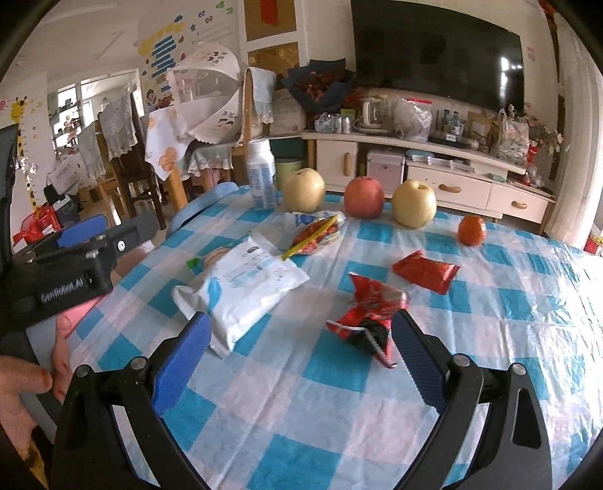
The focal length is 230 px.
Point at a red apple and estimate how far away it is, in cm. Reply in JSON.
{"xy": [363, 199], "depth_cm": 37.0}
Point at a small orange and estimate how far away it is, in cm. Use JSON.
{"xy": [472, 228], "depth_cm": 29.9}
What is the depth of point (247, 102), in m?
1.122
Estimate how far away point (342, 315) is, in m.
0.236
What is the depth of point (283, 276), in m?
0.262
